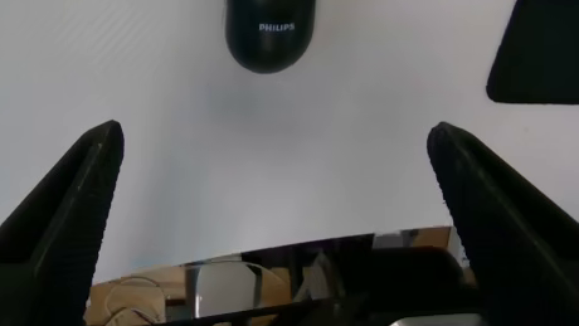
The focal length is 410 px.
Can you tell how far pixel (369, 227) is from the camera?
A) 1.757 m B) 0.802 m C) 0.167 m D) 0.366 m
D
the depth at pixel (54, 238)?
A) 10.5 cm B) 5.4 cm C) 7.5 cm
C
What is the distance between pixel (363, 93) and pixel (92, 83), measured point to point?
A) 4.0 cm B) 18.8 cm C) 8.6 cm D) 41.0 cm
B
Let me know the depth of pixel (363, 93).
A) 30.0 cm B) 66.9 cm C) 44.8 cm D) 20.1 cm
A
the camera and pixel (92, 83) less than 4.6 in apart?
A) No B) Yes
A
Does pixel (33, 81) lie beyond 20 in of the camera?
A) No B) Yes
A
